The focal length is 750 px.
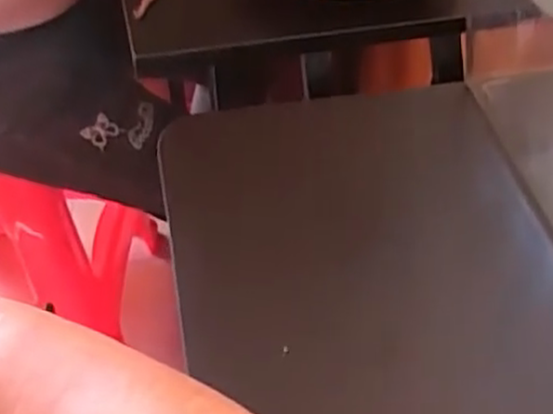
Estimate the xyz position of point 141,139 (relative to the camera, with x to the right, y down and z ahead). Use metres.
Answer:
(-0.144, -0.073, 0.823)

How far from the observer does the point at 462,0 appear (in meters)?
0.553

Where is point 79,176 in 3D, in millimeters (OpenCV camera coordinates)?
(-225, -35, 880)

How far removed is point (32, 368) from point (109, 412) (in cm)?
3.9

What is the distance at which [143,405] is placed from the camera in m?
0.260

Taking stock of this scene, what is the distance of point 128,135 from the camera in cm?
82.2

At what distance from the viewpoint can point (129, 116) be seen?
828 mm

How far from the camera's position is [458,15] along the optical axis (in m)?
0.558

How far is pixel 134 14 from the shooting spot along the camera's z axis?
55.9 cm

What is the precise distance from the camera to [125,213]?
4.516ft

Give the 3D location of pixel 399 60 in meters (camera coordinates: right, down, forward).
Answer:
(0.100, -0.119, 0.600)

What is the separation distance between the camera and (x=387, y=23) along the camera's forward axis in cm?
55.2

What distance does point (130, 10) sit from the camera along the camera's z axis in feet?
1.831
